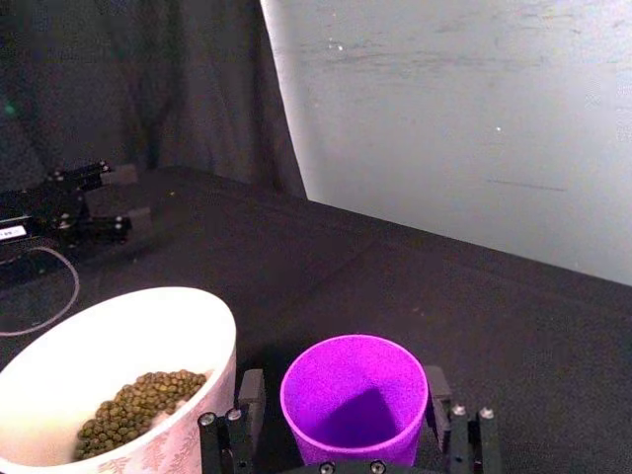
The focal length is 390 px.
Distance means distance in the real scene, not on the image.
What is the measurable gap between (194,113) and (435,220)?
578 millimetres

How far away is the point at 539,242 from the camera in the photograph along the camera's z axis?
2.191 ft

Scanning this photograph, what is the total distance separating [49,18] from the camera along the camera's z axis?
0.669 m

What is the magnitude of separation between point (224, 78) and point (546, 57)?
0.624m

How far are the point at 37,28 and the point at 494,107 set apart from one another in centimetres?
78.3

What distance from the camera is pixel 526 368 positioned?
27.0 centimetres

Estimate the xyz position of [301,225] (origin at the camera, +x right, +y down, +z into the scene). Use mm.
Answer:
(-18, -16, 505)

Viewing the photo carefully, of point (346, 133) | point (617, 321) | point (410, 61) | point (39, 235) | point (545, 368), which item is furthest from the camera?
point (346, 133)

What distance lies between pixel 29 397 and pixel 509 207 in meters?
0.696

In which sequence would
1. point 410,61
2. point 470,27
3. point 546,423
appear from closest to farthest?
point 546,423 → point 470,27 → point 410,61

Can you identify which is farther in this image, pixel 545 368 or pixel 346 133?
pixel 346 133

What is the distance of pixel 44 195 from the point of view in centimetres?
34.9

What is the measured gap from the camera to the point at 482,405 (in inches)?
9.91

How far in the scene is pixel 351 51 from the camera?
0.760m

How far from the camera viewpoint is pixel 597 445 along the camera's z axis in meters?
0.221

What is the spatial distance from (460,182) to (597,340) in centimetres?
47.8

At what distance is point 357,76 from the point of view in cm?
77.4

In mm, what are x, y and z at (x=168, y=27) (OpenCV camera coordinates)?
(-298, -427, 782)

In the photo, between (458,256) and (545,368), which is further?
(458,256)

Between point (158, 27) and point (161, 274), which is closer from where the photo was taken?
point (161, 274)

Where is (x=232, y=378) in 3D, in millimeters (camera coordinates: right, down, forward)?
(-48, 81, 223)

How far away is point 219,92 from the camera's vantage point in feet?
2.860

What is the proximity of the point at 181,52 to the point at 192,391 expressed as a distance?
2.497ft
